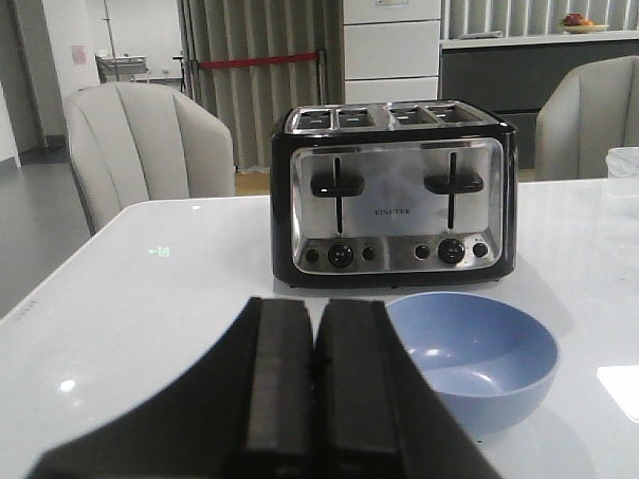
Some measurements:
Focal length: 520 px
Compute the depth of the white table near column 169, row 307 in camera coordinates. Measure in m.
0.564 m or so.

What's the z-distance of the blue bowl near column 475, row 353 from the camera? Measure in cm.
The depth is 43.0 cm.

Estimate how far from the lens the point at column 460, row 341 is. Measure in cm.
Depth: 43.6 cm.

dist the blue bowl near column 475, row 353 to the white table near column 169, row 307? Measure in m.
Around 0.319 m, point to point.

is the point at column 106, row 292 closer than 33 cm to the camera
No.

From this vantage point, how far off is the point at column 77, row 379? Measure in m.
I'd estimate 0.451 m.

